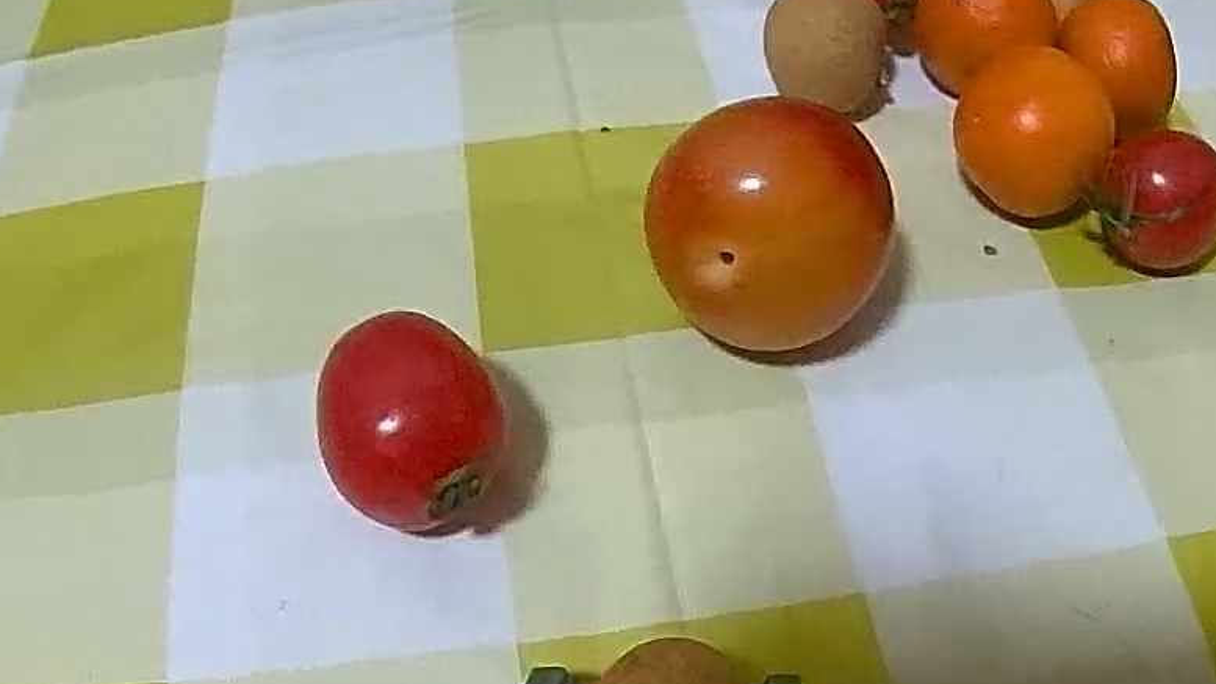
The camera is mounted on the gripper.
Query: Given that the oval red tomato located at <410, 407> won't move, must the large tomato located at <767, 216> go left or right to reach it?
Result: left
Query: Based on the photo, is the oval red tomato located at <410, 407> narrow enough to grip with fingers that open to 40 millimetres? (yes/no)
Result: yes
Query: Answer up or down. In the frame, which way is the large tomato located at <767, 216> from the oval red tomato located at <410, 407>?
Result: up
